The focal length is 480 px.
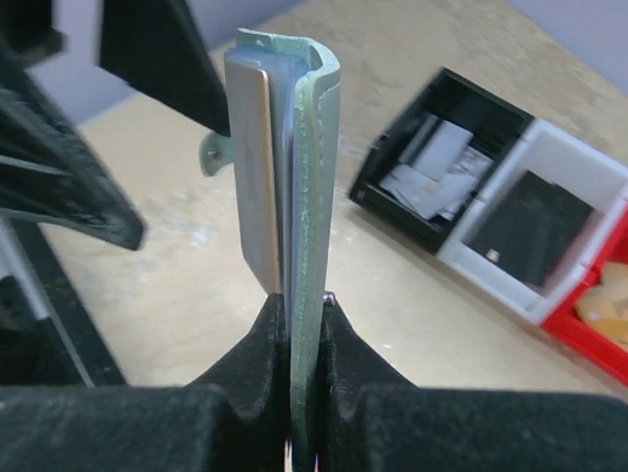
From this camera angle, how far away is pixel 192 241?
1.815 ft

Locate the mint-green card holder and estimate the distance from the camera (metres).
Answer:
(316, 162), 0.089 metres

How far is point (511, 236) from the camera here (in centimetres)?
52.3

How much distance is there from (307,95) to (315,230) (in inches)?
0.98

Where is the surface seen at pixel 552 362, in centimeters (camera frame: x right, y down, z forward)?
(24.6, 13.1, 48.6)

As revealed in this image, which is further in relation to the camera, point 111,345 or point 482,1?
point 482,1

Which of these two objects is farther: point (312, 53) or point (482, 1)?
point (482, 1)

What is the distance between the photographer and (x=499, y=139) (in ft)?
1.84

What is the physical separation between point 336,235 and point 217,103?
33.9 cm

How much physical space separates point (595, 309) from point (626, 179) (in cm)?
13.8

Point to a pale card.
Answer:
(254, 162)

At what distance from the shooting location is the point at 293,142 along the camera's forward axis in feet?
0.30

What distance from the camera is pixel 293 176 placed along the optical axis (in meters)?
0.09

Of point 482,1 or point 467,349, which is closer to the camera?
point 467,349

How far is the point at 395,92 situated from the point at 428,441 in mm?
645

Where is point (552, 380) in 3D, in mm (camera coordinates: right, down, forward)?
(243, 147, 479)

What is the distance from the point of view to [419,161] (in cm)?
57.2

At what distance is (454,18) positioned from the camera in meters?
0.69

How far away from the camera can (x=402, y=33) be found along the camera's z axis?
680 millimetres
